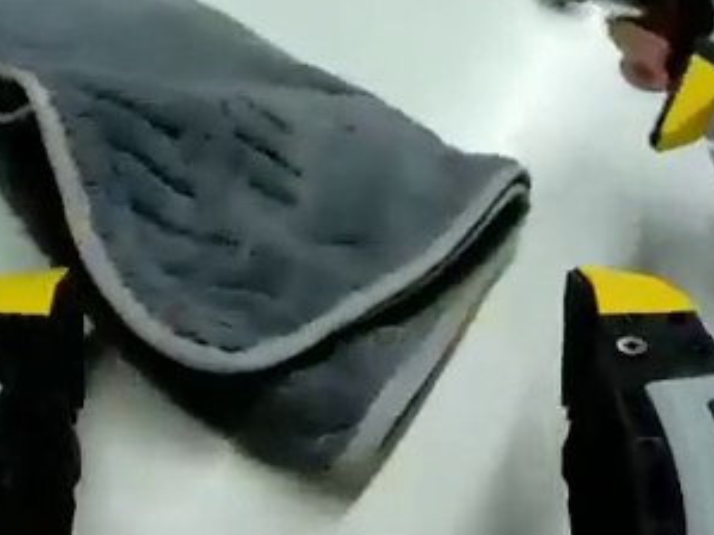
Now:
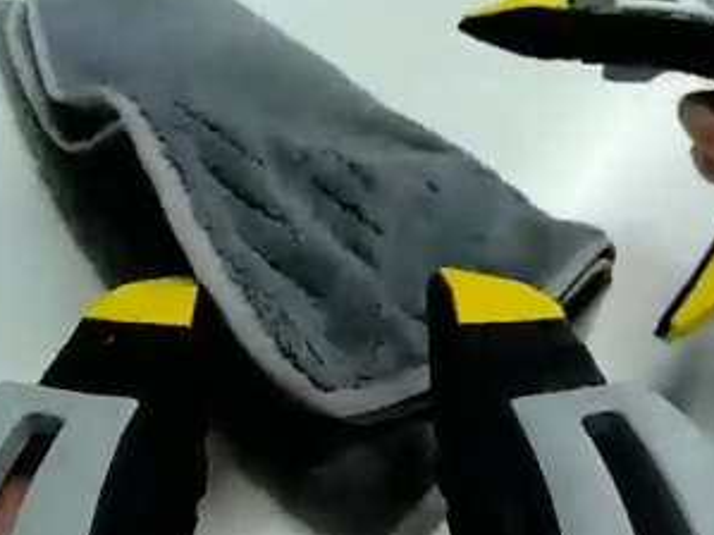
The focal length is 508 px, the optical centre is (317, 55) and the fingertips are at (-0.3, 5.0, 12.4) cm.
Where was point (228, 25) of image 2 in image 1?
out of view
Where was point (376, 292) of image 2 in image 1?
[289, 234]
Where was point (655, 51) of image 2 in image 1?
out of view
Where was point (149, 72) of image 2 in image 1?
[68, 37]
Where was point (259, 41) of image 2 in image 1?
[171, 6]
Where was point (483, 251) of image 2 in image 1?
[403, 184]
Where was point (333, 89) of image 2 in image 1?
[244, 46]
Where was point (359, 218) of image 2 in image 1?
[278, 163]
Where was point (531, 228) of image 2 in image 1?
[443, 161]
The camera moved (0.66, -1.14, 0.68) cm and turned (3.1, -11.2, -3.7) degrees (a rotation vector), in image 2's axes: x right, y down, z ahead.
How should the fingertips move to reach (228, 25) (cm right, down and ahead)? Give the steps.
Same point in image 1: out of view, so can't triangulate
Depth by eye ≈ 32.4 cm
Right of the camera = (x − centre x) × depth ÷ focal length = (228 − 317) × 32.4 ÷ 508 = -5.7 cm
Down from the camera = (y − centre y) × depth ÷ focal length = (25 − 55) × 32.4 ÷ 508 = -1.9 cm
From the fingertips = (right, down, depth) − fingertips = (-5.7, -1.9, 32.4) − (-0.3, 5.0, 12.4) = (-5.4, -6.9, 20.0) cm
Between the fingers? no
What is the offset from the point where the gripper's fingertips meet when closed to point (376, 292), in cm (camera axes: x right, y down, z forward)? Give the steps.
Same point in image 1: (289, 234)
Lens distortion: too large to triangulate
Depth by eye ≈ 14.8 cm
Right of the camera ≈ 1.9 cm
Down from the camera ≈ 7.5 cm
From the fingertips = (right, down, depth) − fingertips = (1.9, 7.5, 14.8) − (-0.3, 5.0, 12.4) = (2.2, 2.5, 2.4) cm
Between the fingers? no
